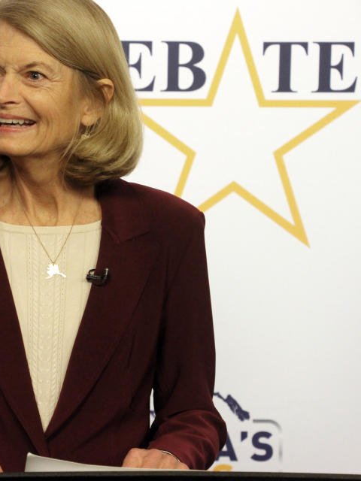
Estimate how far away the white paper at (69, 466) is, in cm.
415.8
